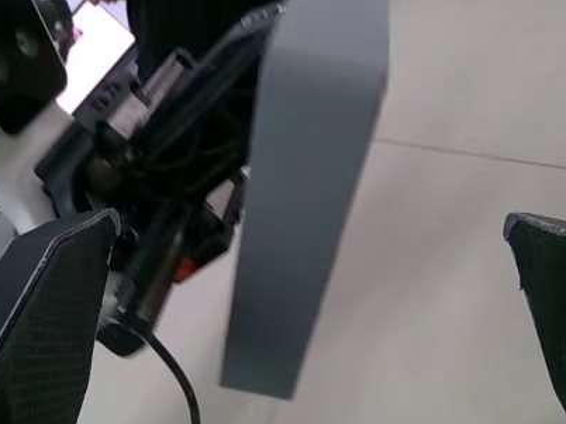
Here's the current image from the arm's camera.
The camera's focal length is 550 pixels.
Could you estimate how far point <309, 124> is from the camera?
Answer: Estimated at 8.1 centimeters.
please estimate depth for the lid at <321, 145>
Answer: The lid at <321, 145> sits about 8.3 centimeters away.
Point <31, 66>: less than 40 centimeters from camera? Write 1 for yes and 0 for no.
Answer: 1
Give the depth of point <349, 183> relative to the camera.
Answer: Roughly 8.7 centimeters.
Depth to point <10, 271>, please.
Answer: 7.0 centimeters, roughly.
